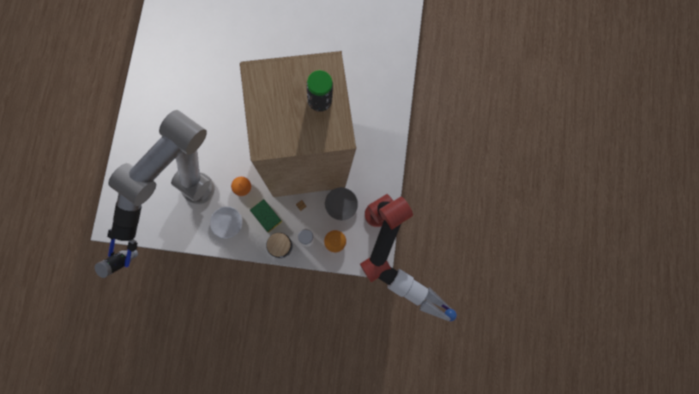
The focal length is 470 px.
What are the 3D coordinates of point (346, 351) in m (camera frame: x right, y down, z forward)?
(-0.018, 0.823, 2.501)

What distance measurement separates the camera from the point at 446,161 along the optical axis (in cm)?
270.6

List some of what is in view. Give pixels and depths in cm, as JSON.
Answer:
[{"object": "jar", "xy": [319, 90], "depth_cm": 109.7}, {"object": "bottle", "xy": [112, 263], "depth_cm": 143.8}, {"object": "bowl", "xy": [225, 221], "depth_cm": 170.7}]

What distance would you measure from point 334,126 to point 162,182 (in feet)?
2.734

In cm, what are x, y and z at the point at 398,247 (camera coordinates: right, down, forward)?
(27.2, 28.2, 260.8)

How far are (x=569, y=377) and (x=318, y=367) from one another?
4.472 feet

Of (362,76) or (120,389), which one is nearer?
(362,76)

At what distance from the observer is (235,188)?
1.670 metres

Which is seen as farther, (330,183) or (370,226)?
(370,226)

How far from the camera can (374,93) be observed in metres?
1.826

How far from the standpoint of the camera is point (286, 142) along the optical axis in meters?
1.196

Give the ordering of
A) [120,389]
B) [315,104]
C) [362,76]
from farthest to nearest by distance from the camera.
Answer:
[120,389] > [362,76] > [315,104]

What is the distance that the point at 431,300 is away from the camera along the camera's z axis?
5.128 feet

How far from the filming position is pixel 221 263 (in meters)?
2.536

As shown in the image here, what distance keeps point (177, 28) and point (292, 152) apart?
3.205ft

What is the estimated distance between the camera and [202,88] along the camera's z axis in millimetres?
1787

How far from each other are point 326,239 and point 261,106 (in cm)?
61.2

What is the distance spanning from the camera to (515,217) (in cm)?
267.7
